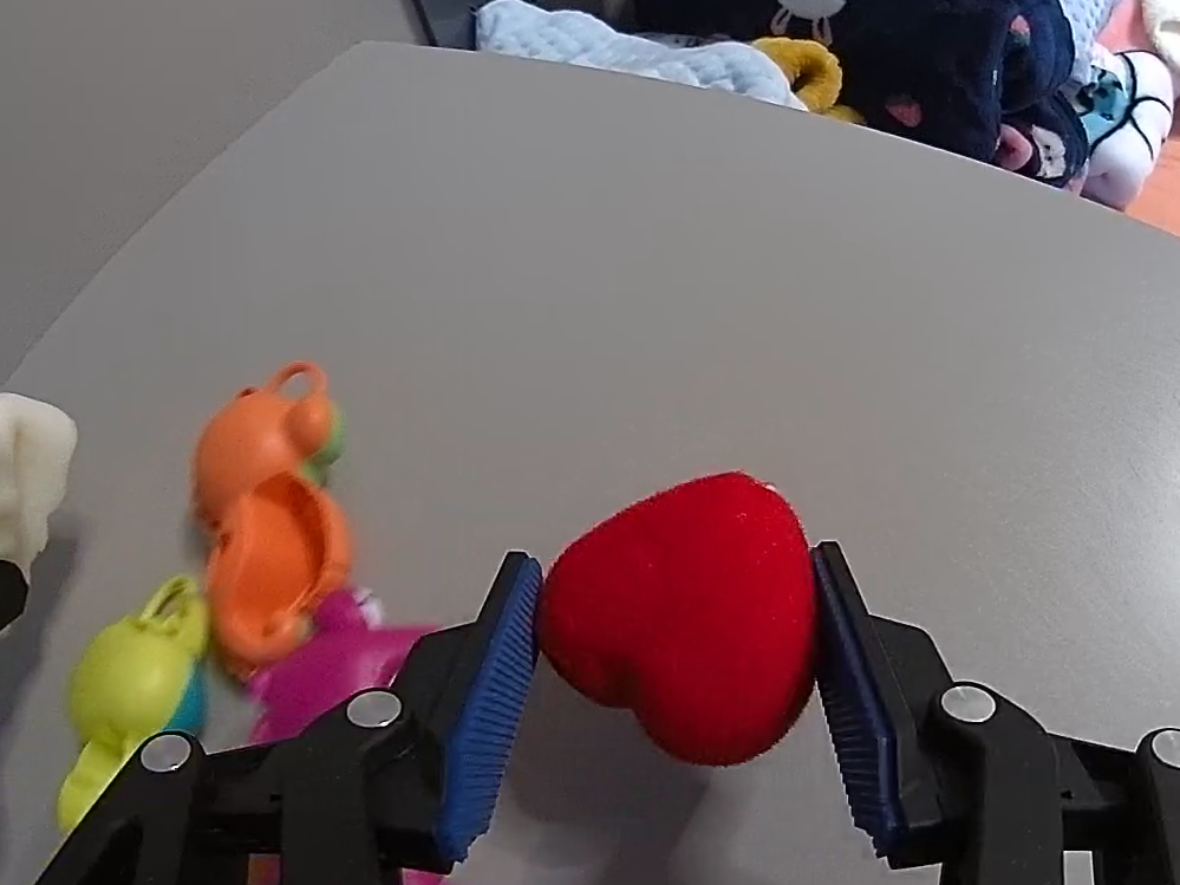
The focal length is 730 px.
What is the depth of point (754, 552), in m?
0.104
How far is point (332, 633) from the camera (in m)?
0.119
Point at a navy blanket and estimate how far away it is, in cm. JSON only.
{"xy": [944, 27], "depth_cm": 33.9}
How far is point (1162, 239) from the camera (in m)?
0.187
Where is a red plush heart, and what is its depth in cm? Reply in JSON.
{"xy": [682, 609], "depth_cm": 10.1}
